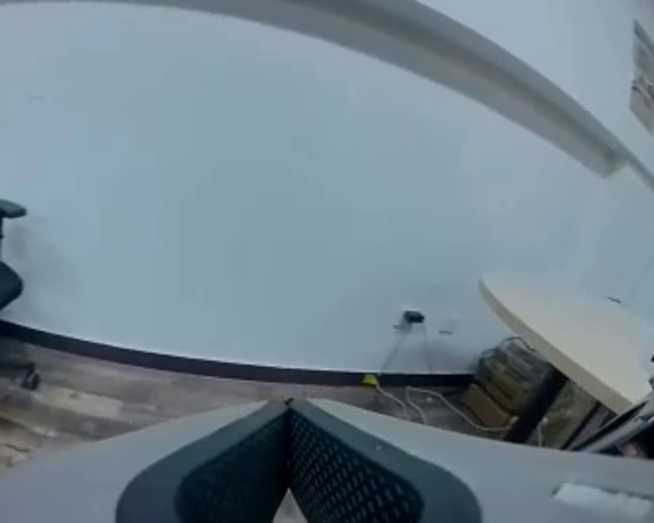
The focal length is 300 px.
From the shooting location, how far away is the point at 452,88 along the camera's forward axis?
39.28 inches

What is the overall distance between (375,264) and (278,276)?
37.9cm

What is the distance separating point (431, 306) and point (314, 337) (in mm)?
542

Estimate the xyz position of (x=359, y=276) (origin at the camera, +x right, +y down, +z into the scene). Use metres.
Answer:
(0.127, 0.058, 1.168)

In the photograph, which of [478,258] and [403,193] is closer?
[403,193]

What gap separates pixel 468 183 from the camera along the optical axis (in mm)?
1154

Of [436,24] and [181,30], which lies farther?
[436,24]

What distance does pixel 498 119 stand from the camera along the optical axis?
43.07 inches

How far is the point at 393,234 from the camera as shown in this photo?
114.3 cm

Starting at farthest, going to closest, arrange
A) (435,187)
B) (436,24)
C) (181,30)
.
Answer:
(435,187) → (436,24) → (181,30)

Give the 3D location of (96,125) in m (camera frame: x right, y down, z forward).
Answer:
(-0.722, -0.431, 0.728)

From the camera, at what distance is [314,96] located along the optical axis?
0.887m

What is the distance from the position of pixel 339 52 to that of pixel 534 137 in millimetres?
955

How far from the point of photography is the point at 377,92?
0.935 metres

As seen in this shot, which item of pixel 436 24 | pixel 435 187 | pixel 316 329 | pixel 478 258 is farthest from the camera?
pixel 478 258

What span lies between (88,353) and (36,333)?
0.795 feet

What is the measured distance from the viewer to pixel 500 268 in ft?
4.503

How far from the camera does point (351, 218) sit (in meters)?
1.073

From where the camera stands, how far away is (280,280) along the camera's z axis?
108.5 centimetres

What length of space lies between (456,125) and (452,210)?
334 millimetres

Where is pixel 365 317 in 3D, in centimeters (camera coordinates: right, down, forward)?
(16.3, 23.7, 125.2)

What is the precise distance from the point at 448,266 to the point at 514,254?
0.403 m

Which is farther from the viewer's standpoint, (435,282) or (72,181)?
(435,282)
